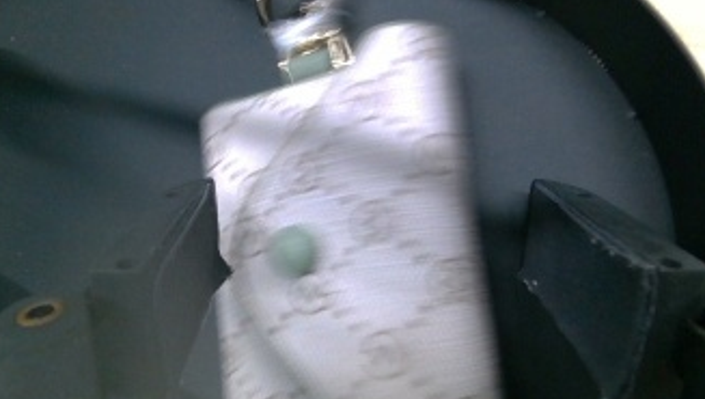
Give me the direct distance from the pouch @ (x=348, y=246) to the small round stud @ (x=292, y=249).
Answer:
10 mm
Guess how far the tray @ (x=3, y=139) is from the lens.
Answer:
165 mm
Compared with the surface at (x=236, y=89), is the surface at (x=384, y=380) farther from the camera? (Y/N)
Answer:
N
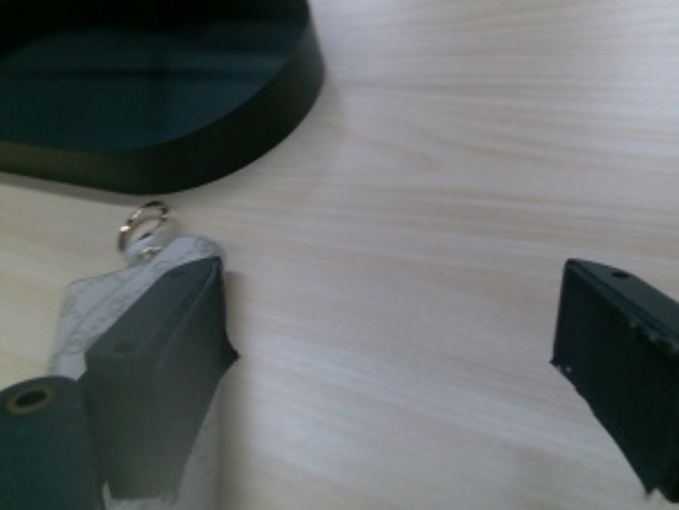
Give me the direct distance from the surface at (x=483, y=69) to the grey patterned key pouch @ (x=97, y=303).
Answer:
201 mm
Guess how far the grey patterned key pouch @ (x=97, y=303) is from the lens.
Answer:
175 mm
Compared with the surface at (x=110, y=316), is the surface at (x=44, y=120) farther from the camera? (Y/N)
Answer:
Y
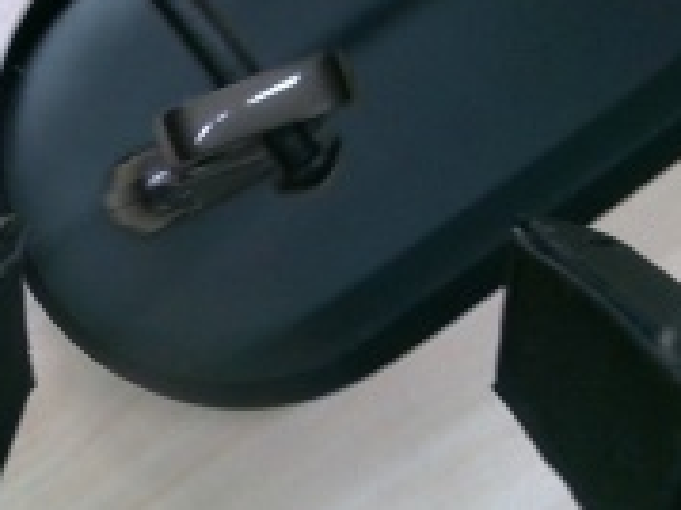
Give me the direct distance from the surface at (x=218, y=428) to the surface at (x=504, y=473).
Answer:
100 mm
Guess how far the surface at (x=218, y=428) is from the lens.
Answer:
269 mm
Compared with the surface at (x=504, y=473), is the surface at (x=20, y=5) farther from the camera? (Y/N)
Answer:
N
